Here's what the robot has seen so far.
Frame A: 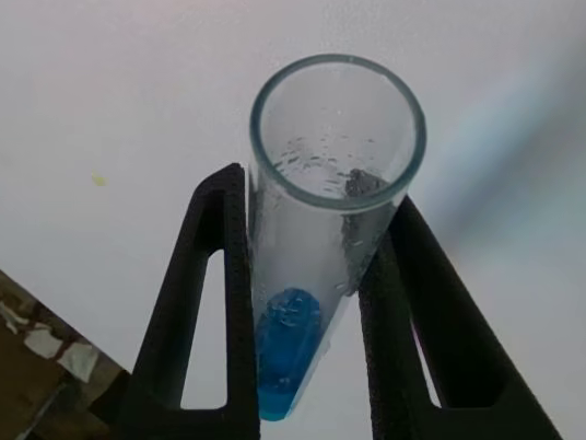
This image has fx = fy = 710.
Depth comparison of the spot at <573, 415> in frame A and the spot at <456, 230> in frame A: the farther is the spot at <573, 415> in frame A.
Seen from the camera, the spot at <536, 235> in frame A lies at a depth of 0.232 metres.
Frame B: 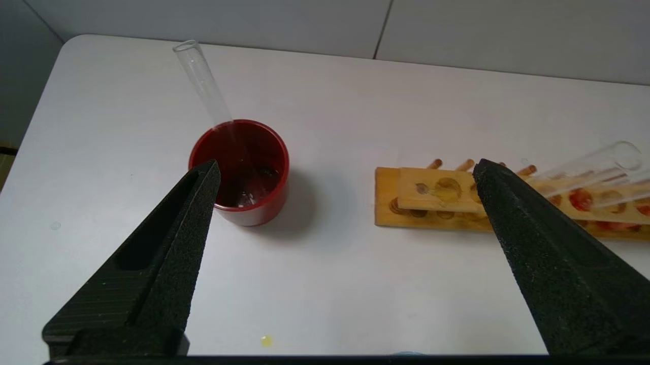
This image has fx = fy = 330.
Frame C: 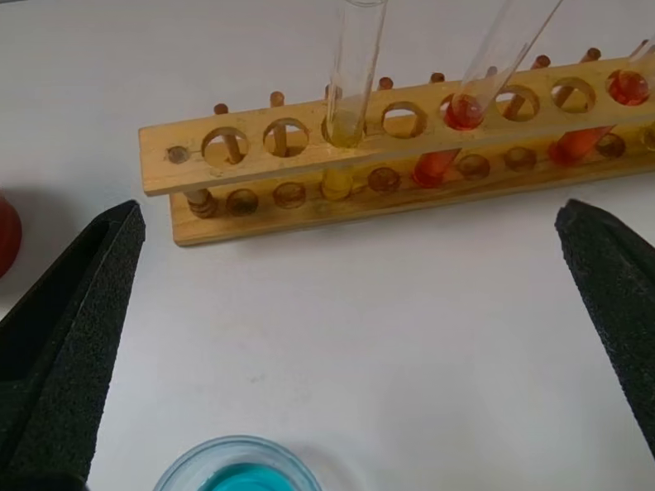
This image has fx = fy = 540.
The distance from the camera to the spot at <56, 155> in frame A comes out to 0.318 metres.
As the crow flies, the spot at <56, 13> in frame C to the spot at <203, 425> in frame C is 0.324 metres.
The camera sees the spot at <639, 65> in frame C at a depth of 0.275 metres.
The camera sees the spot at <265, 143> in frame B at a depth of 0.301 metres.
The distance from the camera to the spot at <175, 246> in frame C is 0.334 metres.
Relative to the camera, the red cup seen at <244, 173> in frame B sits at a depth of 0.356 metres.
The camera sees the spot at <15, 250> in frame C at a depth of 0.325 metres.
